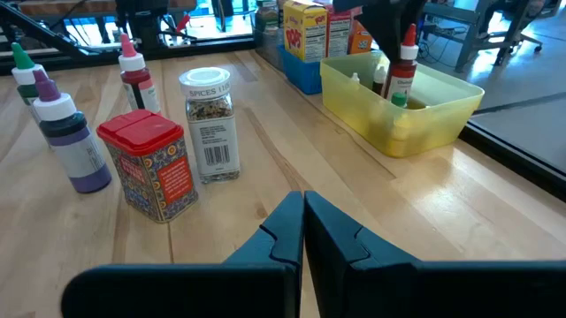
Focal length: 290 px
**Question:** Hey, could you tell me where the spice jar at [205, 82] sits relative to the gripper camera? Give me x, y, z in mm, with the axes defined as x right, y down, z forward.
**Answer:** (-64, -64, 242)

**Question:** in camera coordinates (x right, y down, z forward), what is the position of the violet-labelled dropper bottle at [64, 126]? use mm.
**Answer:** (-188, -28, 247)

